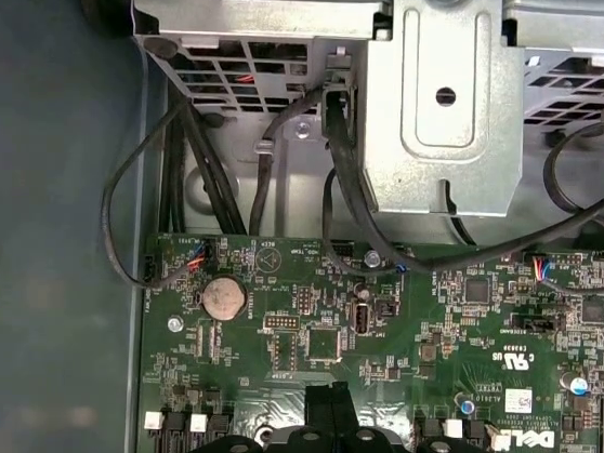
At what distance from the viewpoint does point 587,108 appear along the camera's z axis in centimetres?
18.7

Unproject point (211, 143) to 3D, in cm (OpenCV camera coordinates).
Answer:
(-4.8, -4.4, 22.9)

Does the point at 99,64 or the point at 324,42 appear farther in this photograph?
the point at 99,64

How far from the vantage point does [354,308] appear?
0.208m

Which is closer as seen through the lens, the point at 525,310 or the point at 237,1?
the point at 237,1

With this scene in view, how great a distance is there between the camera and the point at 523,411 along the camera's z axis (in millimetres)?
207

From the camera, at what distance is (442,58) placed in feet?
0.424

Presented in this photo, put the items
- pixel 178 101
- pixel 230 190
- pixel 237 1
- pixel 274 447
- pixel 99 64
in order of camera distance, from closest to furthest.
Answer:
pixel 274 447, pixel 237 1, pixel 99 64, pixel 178 101, pixel 230 190

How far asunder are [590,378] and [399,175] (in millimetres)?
164

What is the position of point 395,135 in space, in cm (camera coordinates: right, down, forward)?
(2.8, -2.7, 12.9)

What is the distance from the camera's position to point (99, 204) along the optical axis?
0.166 metres

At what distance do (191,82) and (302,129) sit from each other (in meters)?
0.065

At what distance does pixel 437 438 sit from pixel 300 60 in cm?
12.5

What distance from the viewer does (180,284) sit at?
0.210 meters

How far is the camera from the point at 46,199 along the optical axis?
0.433 ft

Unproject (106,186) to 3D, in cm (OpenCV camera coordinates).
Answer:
(-7.8, -1.6, 17.1)

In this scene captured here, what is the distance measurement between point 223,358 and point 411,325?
0.305 feet

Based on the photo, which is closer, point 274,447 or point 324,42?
point 274,447

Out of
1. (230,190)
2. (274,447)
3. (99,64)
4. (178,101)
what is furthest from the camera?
(230,190)

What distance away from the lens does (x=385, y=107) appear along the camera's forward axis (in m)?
0.129

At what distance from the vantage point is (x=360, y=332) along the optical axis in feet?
0.641

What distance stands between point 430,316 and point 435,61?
0.410 feet

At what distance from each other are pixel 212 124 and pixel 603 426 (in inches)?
9.68
